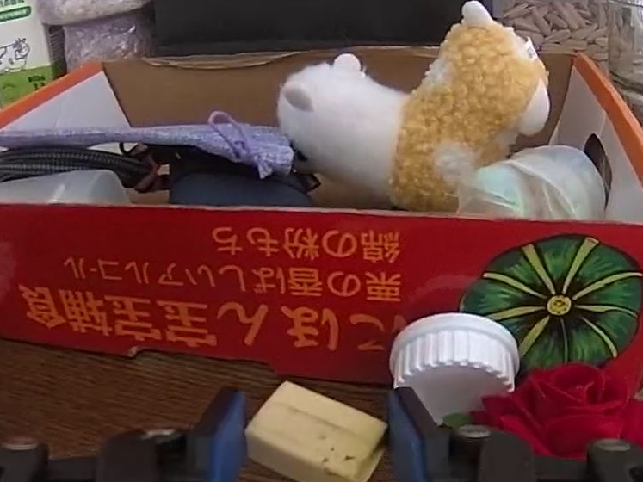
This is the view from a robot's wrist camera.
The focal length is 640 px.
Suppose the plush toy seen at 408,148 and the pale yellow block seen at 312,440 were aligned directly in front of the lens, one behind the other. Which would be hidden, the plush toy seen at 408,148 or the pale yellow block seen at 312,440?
The plush toy.

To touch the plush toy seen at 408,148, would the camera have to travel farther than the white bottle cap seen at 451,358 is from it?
Yes.

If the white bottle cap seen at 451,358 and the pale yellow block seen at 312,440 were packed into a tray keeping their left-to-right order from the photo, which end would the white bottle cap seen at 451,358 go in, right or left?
Right.

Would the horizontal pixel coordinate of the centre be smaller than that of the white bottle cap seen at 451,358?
Yes.

